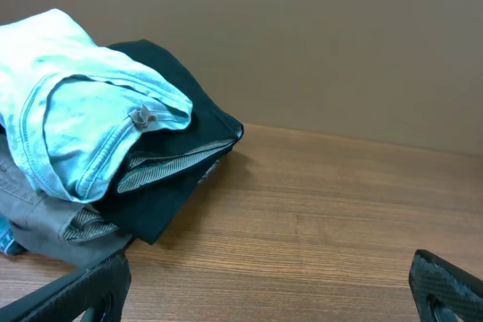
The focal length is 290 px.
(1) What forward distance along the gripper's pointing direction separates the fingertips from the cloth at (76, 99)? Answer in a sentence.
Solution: Moving straight along its axis, the tool tip reaches the level of the cloth at (76, 99) after 13.5 cm.
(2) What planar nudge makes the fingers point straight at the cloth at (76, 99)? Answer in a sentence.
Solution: In the plane normal to the approach direction, the tool must move to align with the cloth at (76, 99) by 14.1 cm left and 2.1 cm up.
